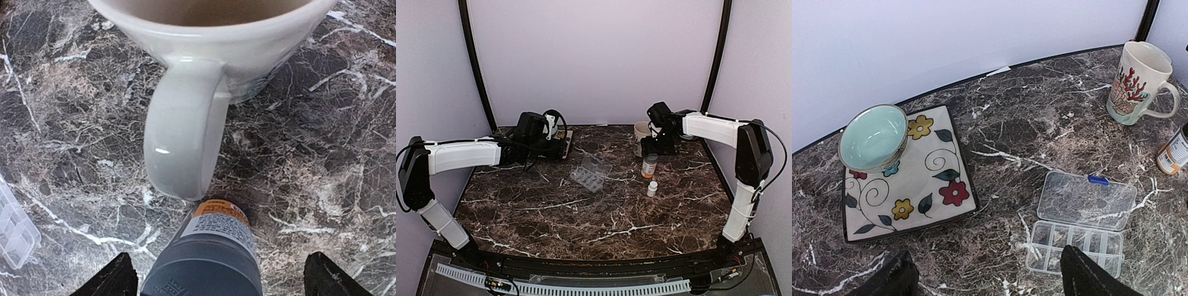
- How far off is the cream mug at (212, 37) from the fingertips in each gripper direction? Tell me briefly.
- Roughly 0.1 inches left, 3.4 inches up and 0.1 inches back.
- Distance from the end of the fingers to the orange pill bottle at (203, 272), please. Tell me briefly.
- approx 0.6 inches
